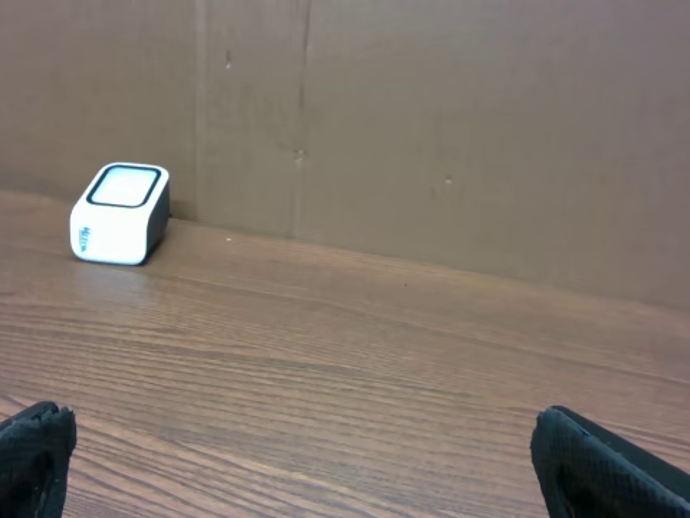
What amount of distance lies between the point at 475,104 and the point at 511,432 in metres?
0.368

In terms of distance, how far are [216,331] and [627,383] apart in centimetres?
39.0

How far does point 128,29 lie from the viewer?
588mm

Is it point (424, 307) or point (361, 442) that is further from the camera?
point (424, 307)

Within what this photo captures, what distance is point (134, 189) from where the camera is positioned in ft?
1.801

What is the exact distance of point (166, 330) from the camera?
1.414 ft

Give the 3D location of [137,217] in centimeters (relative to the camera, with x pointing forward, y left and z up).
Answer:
(51.7, 23.8, 4.7)

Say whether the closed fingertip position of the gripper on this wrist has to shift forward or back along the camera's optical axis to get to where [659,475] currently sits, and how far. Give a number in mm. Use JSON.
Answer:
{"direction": "back", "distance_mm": 25}

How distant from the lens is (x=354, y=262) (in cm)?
61.9

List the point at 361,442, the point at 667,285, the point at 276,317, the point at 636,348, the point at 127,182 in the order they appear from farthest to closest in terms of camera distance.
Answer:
1. the point at 667,285
2. the point at 127,182
3. the point at 636,348
4. the point at 276,317
5. the point at 361,442

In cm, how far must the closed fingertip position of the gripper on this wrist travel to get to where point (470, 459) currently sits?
28.5

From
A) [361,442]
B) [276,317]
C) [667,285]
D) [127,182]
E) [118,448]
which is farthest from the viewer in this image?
[667,285]

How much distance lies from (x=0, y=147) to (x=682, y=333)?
97.4cm

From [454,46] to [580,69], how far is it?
137 millimetres

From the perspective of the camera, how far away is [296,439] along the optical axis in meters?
0.334

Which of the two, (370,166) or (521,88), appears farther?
(370,166)

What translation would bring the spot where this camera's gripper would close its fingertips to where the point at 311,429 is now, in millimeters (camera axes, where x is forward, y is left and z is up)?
(250, 18, -92)

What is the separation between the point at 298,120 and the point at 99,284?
0.312m

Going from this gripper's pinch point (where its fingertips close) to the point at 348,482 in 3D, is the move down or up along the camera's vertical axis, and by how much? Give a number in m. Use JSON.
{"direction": "down", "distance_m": 0.113}

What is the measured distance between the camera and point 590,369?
18.36 inches

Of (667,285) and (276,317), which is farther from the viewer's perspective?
(667,285)

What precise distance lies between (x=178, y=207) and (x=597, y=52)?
0.562 meters

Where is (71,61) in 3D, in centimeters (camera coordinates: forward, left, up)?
(61.9, 38.2, 27.6)

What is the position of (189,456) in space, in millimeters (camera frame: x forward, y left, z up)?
(306, 105, -133)

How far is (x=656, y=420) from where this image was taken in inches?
16.08

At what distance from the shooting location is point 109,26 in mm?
591

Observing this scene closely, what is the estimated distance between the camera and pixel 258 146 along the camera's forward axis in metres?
0.621
